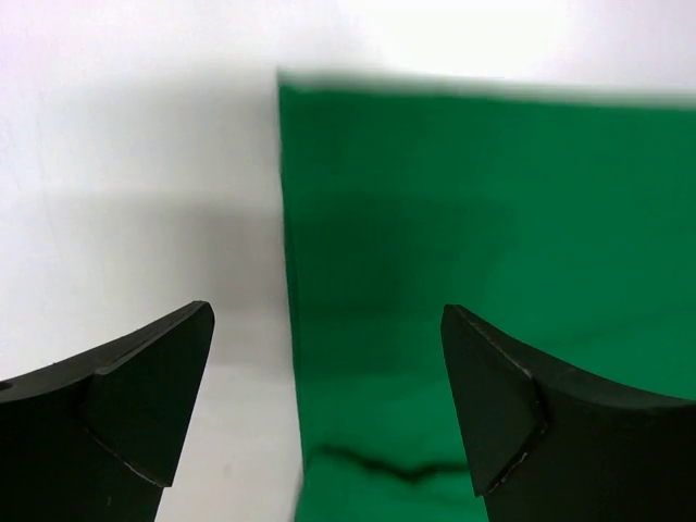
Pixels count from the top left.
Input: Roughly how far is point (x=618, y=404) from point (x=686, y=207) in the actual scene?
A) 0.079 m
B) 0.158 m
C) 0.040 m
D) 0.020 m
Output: B
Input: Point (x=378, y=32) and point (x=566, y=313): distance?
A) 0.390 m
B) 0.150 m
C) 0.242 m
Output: B
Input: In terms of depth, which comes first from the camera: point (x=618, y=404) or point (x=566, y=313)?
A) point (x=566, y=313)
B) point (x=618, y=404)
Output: B
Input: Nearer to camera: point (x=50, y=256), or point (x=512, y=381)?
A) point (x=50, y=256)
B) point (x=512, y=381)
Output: B
